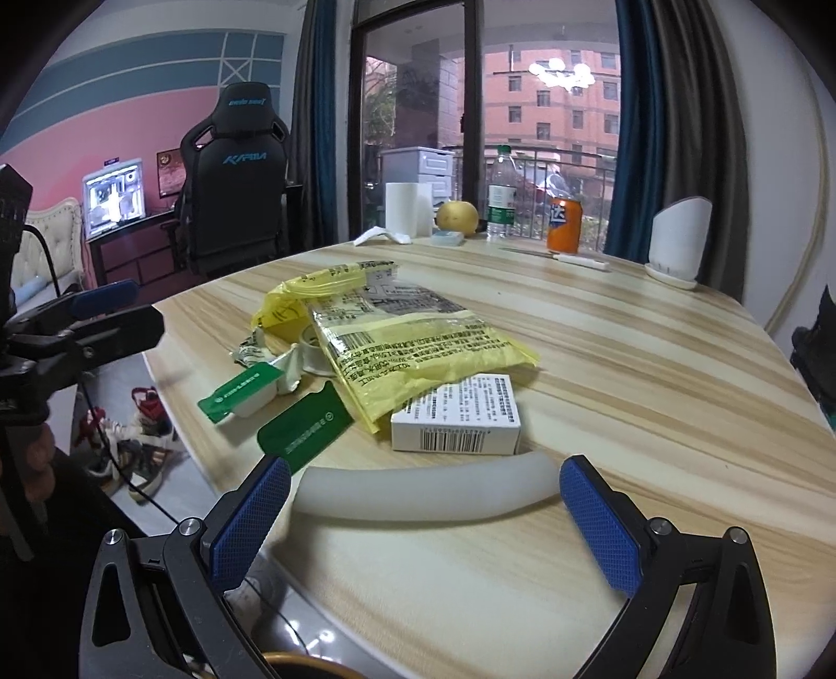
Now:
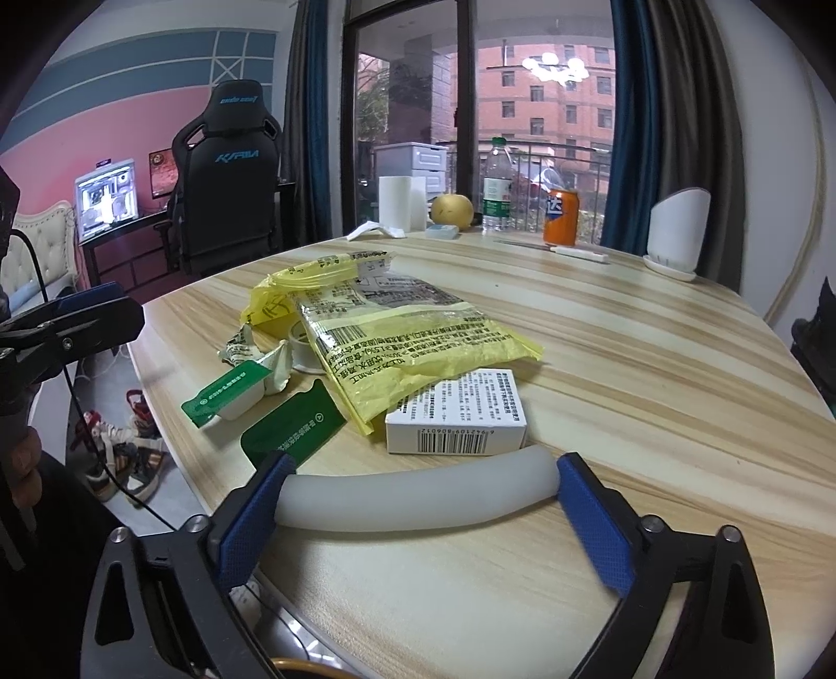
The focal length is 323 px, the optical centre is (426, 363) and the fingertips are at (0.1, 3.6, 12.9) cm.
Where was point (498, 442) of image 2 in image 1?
[494, 441]
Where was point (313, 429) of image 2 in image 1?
[324, 427]
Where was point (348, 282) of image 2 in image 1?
[357, 290]
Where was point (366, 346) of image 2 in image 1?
[374, 351]
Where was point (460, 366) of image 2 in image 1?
[461, 371]
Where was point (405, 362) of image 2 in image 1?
[410, 366]
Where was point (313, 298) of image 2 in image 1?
[324, 305]
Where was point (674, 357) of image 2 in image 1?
[671, 365]
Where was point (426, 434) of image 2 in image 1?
[428, 433]
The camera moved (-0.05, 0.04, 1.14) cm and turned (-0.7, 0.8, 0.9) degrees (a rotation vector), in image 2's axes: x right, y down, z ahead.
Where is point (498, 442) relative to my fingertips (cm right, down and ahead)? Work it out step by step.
Same point in image 1: (494, 441)
Lens distortion: small
With the camera's turn undone = (494, 441) rotated by (0.7, -0.8, -0.9) degrees = (490, 436)
Shift in x = 490 - 498 = -8 px, too small to triangulate
Depth by eye: about 12.0 cm
Right of the camera = (x - centre x) * depth / focal length = (498 - 426) * 12.0 / 323 = 2.7 cm
Down from the camera = (y - centre y) * depth / focal length = (442 - 363) * 12.0 / 323 = 2.9 cm
From the fingertips = (right, down, depth) - fingertips = (2.7, 2.9, 12.0) - (0.1, 3.6, 12.9) = (2.6, -0.7, -0.9) cm
Would closing now pinch that exact spot? maybe
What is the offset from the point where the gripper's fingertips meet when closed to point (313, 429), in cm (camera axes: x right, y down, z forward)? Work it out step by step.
Same point in image 1: (324, 427)
Lens distortion: small
With the camera's turn undone = (324, 427) rotated by (0.7, -0.8, -0.9) degrees = (320, 425)
Shift in x = 320 - 313 = 7 px, too small to triangulate
Depth by eye: about 12.7 cm
Right of the camera: about -4.7 cm
Down from the camera: about 2.8 cm
From the fingertips = (right, down, depth) - fingertips = (-4.7, 2.8, 12.7) - (0.1, 3.6, 12.9) = (-4.8, -0.8, -0.2) cm
Would closing now pinch that exact spot? maybe
